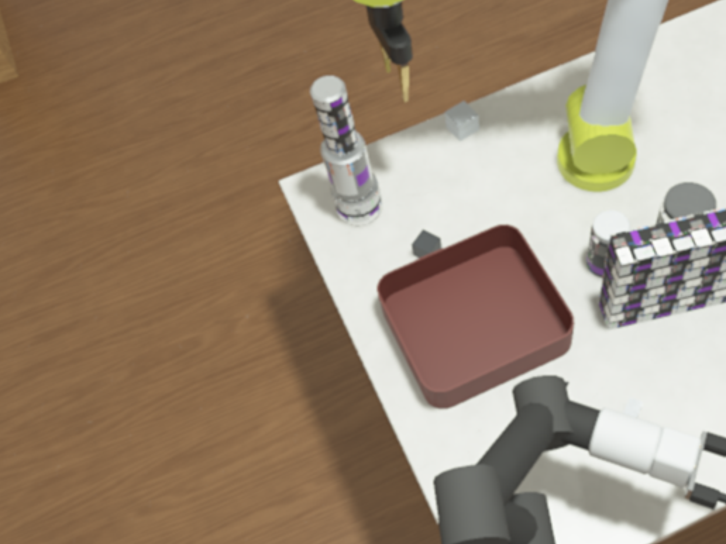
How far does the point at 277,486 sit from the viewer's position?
2.01 meters

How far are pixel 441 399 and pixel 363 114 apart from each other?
1411 mm

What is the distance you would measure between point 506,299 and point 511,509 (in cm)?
52.7

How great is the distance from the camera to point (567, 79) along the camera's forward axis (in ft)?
5.49

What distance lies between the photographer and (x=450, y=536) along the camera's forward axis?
2.966ft

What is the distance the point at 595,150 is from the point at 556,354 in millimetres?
361

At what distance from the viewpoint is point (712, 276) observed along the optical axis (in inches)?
50.73

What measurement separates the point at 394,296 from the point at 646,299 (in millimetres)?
421

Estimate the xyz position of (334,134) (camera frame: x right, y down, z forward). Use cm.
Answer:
(-4.3, -21.7, 137.4)

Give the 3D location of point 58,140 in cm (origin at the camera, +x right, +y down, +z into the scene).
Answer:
(-91.2, -39.5, 268.6)

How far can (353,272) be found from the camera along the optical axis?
4.974 feet

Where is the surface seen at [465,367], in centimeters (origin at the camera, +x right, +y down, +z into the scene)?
(16.7, 15.5, 138.5)

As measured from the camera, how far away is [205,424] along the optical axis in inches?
83.46

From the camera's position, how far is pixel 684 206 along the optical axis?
131.5 cm

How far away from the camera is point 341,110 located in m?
1.34

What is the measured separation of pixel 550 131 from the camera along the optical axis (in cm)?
161.3

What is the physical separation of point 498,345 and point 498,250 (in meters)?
0.19
